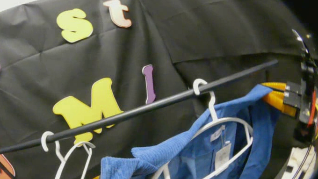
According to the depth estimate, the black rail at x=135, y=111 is 25.5 centimetres from the camera.
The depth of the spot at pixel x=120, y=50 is 78.7 centimetres.
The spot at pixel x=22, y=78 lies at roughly 43.3 centimetres from the camera.
